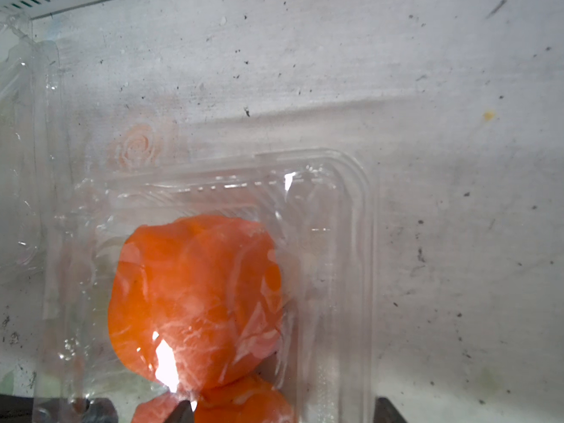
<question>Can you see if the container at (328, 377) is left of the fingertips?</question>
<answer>no</answer>
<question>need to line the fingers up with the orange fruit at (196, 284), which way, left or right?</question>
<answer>The orange fruit at (196, 284)? left.</answer>
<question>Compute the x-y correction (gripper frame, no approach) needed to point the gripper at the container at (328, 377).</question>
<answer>Go 2.3 centimeters to the right and 3.7 centimeters down.</answer>
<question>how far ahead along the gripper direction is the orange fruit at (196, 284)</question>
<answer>About 3.3 centimeters along the axis.</answer>
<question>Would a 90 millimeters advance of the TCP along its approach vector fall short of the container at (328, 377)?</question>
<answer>no</answer>
